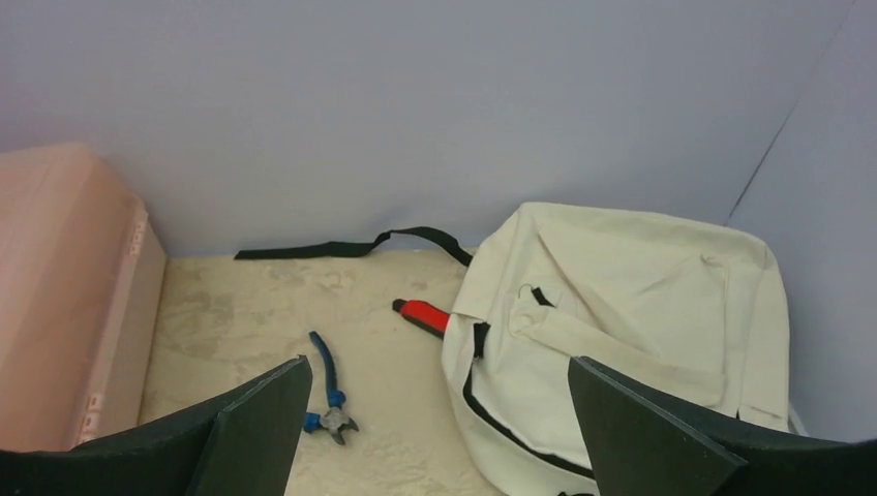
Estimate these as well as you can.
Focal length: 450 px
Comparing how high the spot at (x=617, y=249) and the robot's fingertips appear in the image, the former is higher.
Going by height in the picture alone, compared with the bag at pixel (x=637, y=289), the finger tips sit lower.
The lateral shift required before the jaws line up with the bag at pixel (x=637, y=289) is 232 millimeters to the right.
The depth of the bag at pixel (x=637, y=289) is 528 millimeters.
